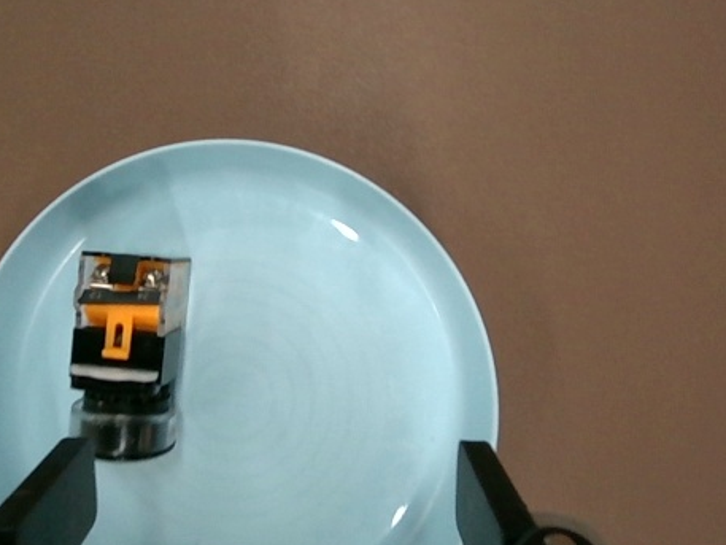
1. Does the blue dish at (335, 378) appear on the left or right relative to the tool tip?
right
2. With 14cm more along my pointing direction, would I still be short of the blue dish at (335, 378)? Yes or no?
no
